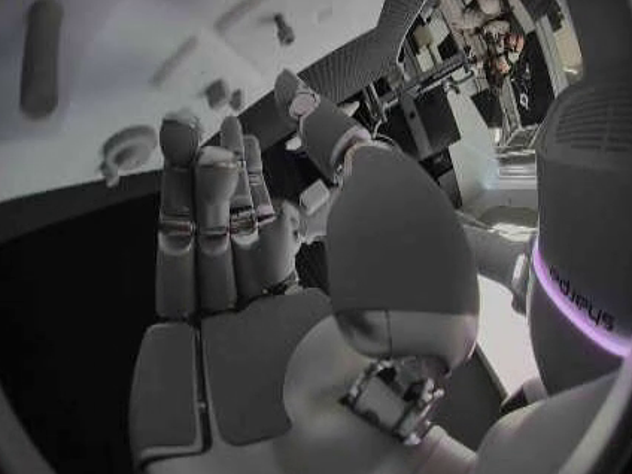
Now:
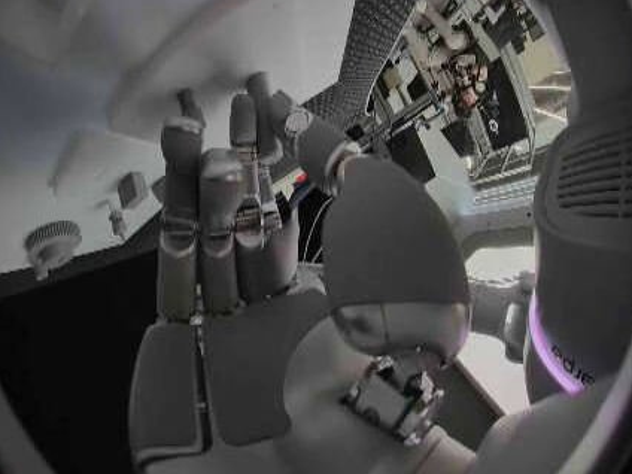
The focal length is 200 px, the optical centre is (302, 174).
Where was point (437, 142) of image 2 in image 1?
[465, 107]
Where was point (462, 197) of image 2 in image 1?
[486, 169]
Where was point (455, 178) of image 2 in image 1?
[480, 148]
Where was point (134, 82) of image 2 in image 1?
[249, 3]
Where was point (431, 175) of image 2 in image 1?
[457, 137]
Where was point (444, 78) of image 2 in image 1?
[477, 43]
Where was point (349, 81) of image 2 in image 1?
[385, 28]
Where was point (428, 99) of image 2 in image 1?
[458, 60]
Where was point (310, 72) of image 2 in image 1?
[358, 15]
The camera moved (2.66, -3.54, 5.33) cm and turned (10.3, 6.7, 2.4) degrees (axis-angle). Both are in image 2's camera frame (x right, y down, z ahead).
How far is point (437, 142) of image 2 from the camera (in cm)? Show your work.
In image 1: (465, 107)
Lens distortion: too large to triangulate
Depth ≈ 303.3 cm
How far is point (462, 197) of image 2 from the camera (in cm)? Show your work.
In image 1: (486, 169)
Lens distortion: too large to triangulate
Depth ≈ 303.2 cm
